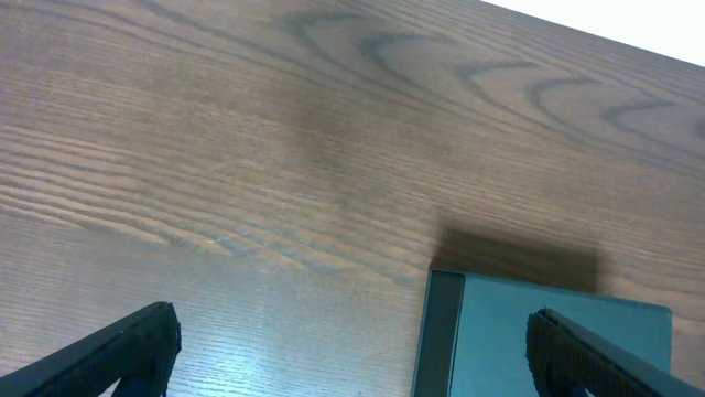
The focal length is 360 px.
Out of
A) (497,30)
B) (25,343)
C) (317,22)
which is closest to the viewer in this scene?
(25,343)

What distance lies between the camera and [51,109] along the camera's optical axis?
33.7 centimetres

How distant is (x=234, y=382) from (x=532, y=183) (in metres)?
0.38

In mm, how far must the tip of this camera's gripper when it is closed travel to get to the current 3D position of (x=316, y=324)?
271

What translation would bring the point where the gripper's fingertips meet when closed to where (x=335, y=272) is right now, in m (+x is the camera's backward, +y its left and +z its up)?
(-0.263, 0.019, -0.040)

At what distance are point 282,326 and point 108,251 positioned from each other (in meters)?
0.17

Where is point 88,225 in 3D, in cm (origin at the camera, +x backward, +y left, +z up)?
(-32.7, 24.7, -2.4)

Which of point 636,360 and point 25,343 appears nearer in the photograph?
point 636,360

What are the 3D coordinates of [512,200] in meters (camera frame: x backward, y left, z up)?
(-0.402, -0.178, -0.001)

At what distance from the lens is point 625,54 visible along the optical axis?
45.9 cm

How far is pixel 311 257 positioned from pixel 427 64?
0.25 metres

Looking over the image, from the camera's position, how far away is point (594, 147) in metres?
0.43

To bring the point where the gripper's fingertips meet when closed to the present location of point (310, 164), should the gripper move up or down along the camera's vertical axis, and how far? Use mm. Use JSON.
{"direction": "up", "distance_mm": 69}

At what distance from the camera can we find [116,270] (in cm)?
32.6

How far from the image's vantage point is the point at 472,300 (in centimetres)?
29.1

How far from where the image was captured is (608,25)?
439mm

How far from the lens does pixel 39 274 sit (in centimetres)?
31.5

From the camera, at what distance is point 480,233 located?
0.39 metres

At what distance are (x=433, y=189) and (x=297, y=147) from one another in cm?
15.1

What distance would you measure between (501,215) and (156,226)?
14.02 inches

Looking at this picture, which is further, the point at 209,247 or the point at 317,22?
the point at 317,22

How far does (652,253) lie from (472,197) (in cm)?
23.7

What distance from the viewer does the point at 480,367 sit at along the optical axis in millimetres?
285

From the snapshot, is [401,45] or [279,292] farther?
[401,45]

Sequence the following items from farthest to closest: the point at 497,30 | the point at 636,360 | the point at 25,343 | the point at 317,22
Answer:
the point at 497,30, the point at 317,22, the point at 25,343, the point at 636,360

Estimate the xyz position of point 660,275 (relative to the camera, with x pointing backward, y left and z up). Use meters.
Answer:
(-0.419, -0.361, -0.090)

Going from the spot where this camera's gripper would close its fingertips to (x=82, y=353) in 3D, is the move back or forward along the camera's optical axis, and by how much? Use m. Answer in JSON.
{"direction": "back", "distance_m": 0.030}
